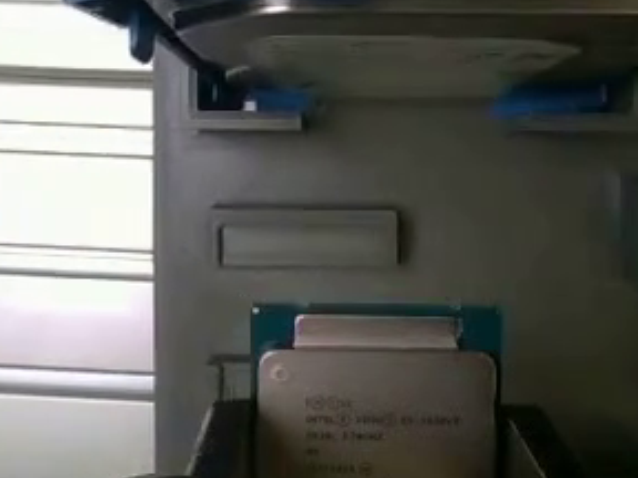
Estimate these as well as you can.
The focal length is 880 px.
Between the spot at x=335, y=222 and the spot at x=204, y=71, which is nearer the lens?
The spot at x=204, y=71 is nearer the lens.
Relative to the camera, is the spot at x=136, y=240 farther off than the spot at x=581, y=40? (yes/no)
yes
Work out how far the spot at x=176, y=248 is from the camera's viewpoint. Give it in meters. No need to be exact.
I'd estimate 0.27 m.
